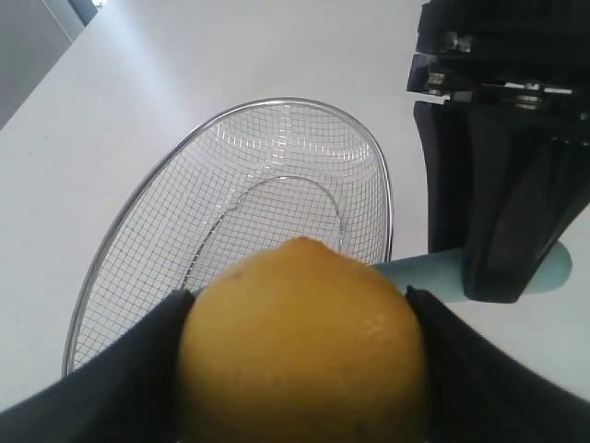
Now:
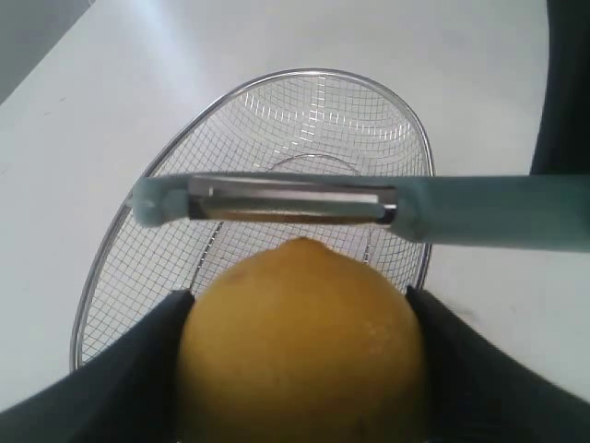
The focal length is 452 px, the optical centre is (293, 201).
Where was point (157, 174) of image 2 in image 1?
[137, 205]
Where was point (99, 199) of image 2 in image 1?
[84, 232]
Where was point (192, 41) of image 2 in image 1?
[167, 75]
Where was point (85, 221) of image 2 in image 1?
[71, 253]
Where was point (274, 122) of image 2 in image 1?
[246, 149]
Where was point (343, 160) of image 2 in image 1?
[312, 180]
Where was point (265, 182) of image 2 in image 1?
moved
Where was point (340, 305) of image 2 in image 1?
moved
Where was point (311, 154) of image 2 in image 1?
[282, 176]
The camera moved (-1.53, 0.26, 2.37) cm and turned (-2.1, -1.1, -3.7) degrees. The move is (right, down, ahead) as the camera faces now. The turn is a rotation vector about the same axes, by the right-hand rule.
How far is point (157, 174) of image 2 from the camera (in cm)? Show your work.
Same point in image 1: (137, 205)
Lens distortion: small
Corrected for the turn = (137, 205) rotated by (2.1, 1.1, 3.7) degrees = (147, 179)
Parallax in x = 147 - 157 = -10 px
Pixels from centre = 147 - 293 = -146 px
Depth = (focal length × move right - pixels from centre × move ahead) / parallax = (452 × (-1.53) - (-146) × 2.37) / (-10) = (-691.56 - (-346.02)) / (-10) = -345.54 / (-10) = 34.6 cm
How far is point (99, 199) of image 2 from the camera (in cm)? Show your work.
Same point in image 1: (84, 232)
Lens distortion: small
Corrected for the turn = (84, 232) rotated by (2.1, 1.1, 3.7) degrees = (94, 202)
Parallax in x = 94 - 99 = -5 px, too small to triangulate
Estimated depth ≈ 41.8 cm
